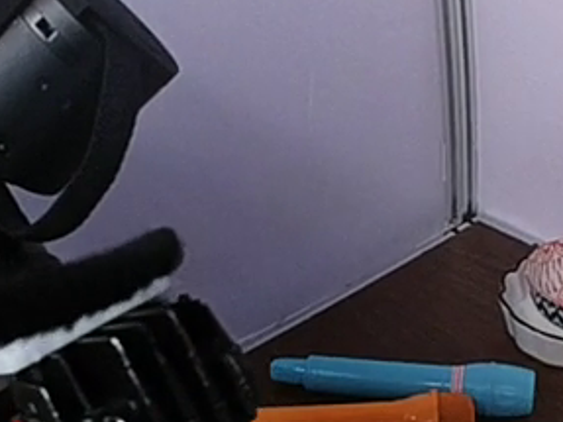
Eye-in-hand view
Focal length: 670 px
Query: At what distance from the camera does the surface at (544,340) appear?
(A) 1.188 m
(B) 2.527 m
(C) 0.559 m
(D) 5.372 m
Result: C
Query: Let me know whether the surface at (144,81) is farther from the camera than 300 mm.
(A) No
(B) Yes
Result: A
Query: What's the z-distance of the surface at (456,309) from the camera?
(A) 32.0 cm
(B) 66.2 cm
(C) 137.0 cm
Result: B
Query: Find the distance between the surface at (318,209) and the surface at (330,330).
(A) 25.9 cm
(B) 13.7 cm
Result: B
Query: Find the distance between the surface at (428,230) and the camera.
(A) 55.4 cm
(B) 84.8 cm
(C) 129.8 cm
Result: B
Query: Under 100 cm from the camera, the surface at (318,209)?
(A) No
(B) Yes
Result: B
